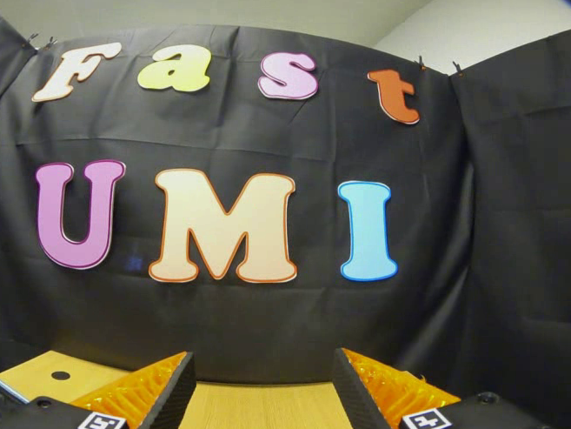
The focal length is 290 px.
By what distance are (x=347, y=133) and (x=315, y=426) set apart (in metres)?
0.902

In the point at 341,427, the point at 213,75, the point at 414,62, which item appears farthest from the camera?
the point at 414,62

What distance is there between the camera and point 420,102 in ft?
3.113

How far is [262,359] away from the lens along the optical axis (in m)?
0.630

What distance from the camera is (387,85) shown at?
91.9cm

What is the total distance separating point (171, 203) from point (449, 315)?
1.011 meters

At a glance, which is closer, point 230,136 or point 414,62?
point 230,136

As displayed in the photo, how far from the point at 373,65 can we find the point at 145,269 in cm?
112.6

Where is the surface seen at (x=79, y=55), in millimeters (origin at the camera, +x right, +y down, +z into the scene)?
(-749, -709, 662)

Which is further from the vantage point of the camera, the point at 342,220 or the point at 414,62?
the point at 414,62

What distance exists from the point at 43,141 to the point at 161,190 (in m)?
0.463

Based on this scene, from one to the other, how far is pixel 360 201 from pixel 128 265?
2.120 feet

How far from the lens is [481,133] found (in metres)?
0.901

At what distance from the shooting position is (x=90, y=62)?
66.6 cm

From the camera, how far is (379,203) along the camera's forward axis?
0.789m

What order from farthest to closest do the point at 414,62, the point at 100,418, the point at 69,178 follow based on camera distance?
the point at 414,62
the point at 69,178
the point at 100,418

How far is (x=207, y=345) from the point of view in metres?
0.608

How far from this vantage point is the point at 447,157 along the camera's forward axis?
0.910 meters

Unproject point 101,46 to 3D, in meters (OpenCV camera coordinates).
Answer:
(-0.666, -0.741, 0.689)

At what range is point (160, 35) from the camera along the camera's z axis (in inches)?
29.57

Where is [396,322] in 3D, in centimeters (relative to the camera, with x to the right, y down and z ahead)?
(34.5, 36.3, 74.4)

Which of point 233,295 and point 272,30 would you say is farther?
point 272,30

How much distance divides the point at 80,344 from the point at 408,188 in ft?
3.669
